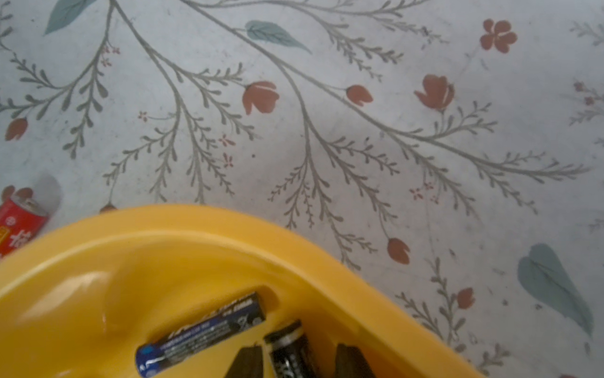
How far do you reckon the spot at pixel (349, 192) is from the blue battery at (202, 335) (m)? About 0.072 m apart.
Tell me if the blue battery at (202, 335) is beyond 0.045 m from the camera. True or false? True.
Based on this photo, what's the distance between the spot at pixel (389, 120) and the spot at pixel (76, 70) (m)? ~0.140 m
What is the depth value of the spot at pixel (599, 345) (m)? 0.114 m, roughly.
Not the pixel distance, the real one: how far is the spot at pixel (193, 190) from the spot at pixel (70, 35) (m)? ~0.092 m
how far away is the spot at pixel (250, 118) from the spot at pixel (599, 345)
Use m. Just about 0.152 m.
